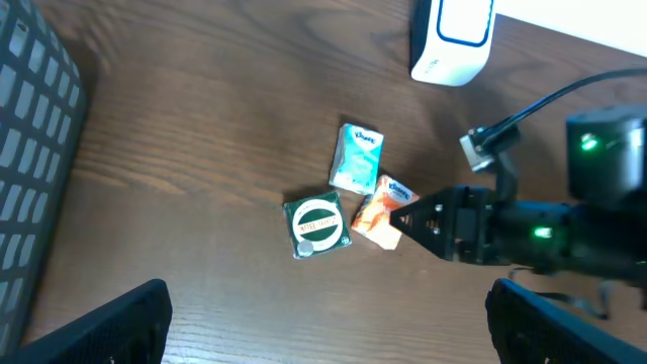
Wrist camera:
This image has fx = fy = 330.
sideways offset of the orange packet at <394, 196> from fingertips	8 cm to the right
the tissue packet at <358, 152> lateral offset from the jaws	4 cm to the right
the tissue packet at <358, 152> approach-axis distance ahead of gripper	29 cm
jaw tips to the orange packet at <394, 196> forward along the tool axis	27 cm
